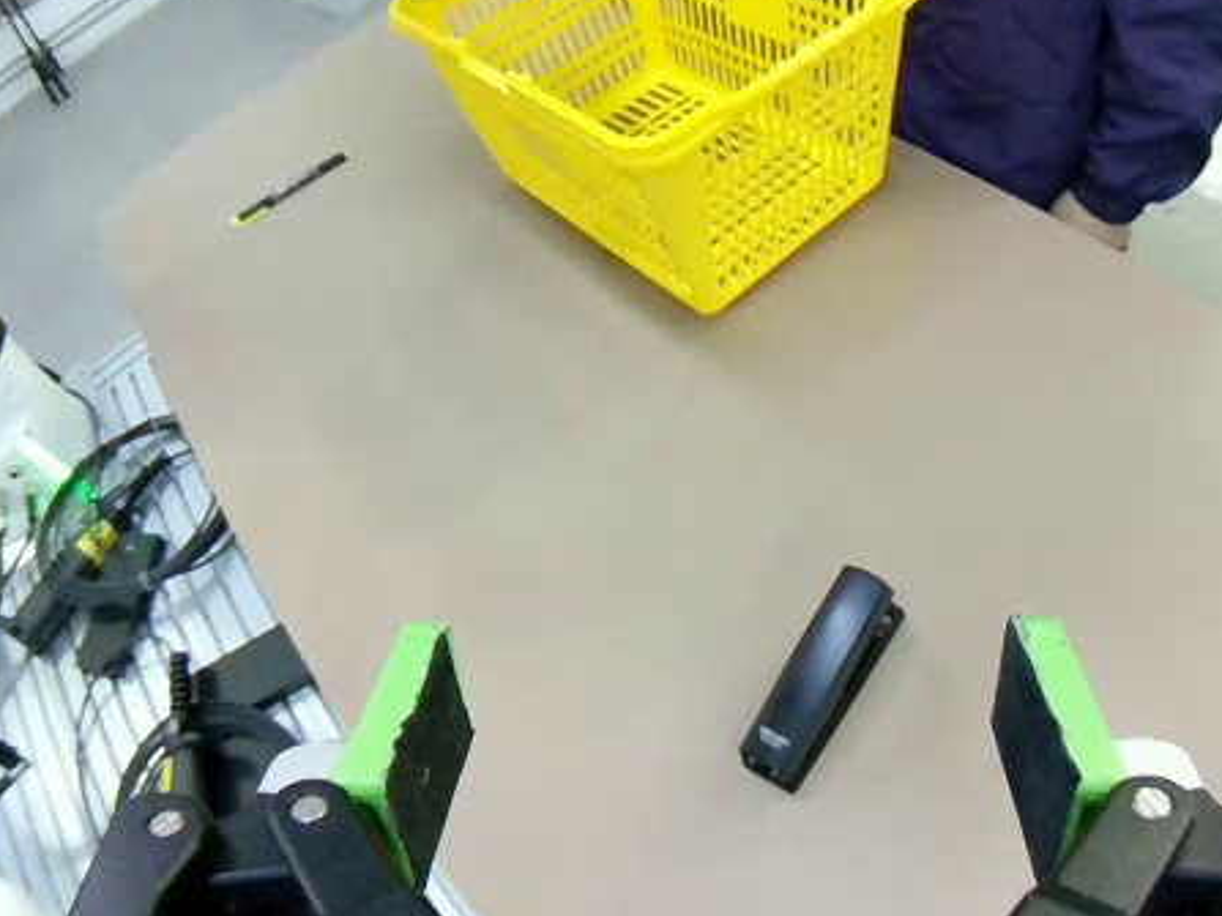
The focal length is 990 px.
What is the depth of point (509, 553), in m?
0.608
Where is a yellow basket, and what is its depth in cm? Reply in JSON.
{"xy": [731, 116], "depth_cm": 55.6}
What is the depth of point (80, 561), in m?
0.818
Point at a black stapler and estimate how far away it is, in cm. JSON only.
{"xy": [840, 649], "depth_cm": 47.5}
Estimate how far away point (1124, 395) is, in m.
0.597
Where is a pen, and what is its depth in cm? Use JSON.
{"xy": [263, 206], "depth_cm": 92.0}
